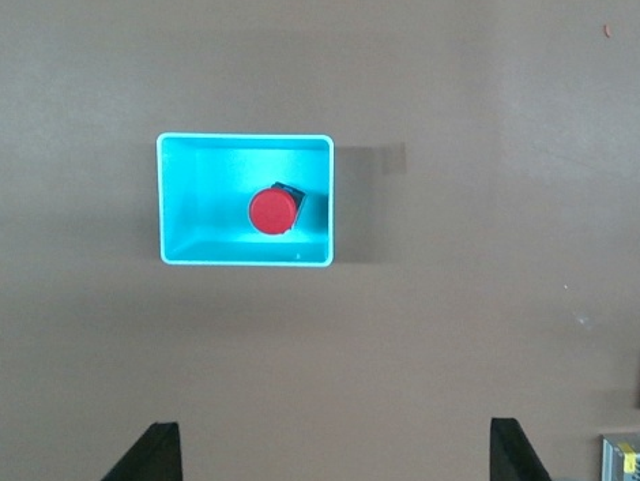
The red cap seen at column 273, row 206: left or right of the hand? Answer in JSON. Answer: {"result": "left"}
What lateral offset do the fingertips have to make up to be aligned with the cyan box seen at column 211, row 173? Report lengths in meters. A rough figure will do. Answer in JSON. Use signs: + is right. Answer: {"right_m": -0.14}
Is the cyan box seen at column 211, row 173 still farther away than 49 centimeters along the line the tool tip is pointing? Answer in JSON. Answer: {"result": false}
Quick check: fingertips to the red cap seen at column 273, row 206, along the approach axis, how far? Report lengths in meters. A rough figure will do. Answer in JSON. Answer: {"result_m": 0.27}
